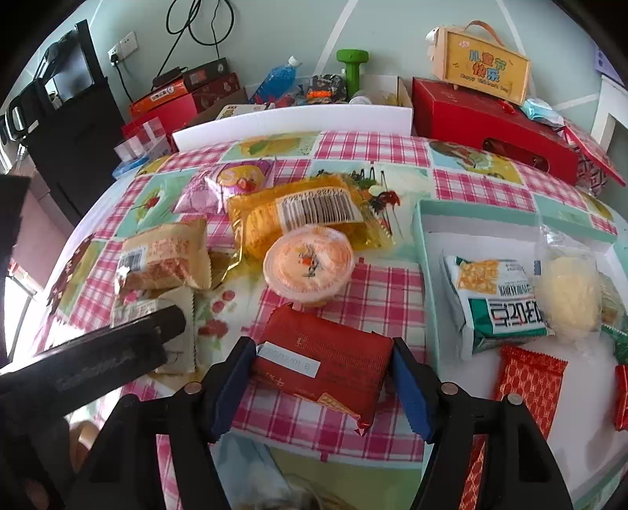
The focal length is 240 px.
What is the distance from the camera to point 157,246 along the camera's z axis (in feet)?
0.48

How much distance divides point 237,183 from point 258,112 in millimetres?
198

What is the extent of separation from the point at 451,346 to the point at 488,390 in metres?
0.04

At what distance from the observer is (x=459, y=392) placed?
6.9 centimetres

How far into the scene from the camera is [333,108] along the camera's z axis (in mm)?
268

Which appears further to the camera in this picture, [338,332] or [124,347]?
[338,332]

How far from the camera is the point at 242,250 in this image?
146 mm

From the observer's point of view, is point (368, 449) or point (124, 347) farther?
point (368, 449)

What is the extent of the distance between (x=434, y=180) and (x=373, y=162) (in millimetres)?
64

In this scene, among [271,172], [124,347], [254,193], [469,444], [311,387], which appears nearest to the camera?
[469,444]

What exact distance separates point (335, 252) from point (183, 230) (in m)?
0.11

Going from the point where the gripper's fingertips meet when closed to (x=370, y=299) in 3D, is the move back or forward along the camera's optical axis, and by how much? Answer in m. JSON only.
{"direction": "forward", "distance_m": 0.022}

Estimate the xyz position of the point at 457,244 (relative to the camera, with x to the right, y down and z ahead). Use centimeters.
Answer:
(10.7, -2.5, 16.3)

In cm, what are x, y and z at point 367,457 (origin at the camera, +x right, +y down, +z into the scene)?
(2.6, 9.5, 9.9)

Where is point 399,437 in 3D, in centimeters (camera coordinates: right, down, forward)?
(4.3, 8.6, 10.3)

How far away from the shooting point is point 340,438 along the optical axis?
0.11 meters

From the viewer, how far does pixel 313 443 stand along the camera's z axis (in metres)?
0.11

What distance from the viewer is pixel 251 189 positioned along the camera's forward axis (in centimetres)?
18.5

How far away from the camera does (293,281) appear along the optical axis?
123 mm

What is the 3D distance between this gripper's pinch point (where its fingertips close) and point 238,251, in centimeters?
7.6

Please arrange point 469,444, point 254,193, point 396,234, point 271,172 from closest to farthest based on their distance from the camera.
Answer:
point 469,444 < point 254,193 < point 396,234 < point 271,172

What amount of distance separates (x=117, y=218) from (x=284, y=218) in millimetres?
294

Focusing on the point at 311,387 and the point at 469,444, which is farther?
the point at 311,387

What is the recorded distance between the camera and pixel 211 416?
0.06 m

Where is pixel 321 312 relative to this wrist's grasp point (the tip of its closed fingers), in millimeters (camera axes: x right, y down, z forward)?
(1, -15, 21)

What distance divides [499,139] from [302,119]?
316 mm

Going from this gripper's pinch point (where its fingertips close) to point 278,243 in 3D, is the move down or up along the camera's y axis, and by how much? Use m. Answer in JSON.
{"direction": "up", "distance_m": 0.056}
